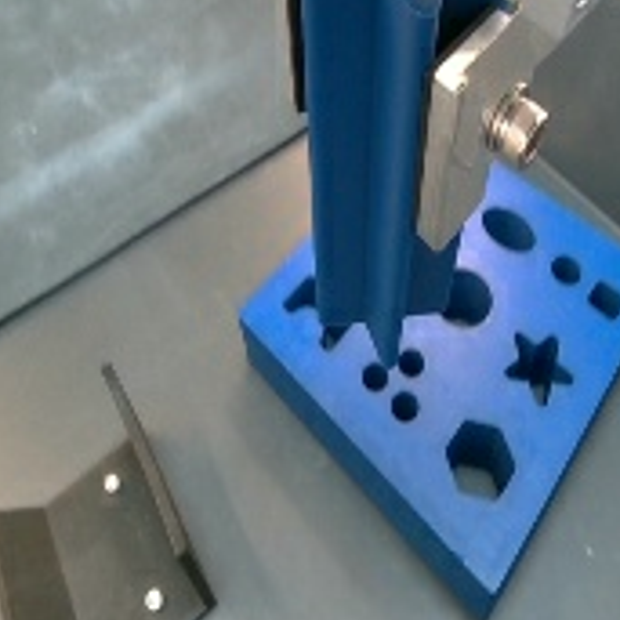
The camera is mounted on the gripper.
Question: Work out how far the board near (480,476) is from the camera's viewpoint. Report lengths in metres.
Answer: roughly 0.403 metres

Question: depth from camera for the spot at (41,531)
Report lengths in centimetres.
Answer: roughly 41.3 centimetres

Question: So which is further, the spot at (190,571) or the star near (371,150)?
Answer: the spot at (190,571)

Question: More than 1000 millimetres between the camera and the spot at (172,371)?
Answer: nope

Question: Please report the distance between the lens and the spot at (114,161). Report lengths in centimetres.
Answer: roughly 53.8 centimetres

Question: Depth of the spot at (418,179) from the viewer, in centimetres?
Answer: roughly 12.4 centimetres

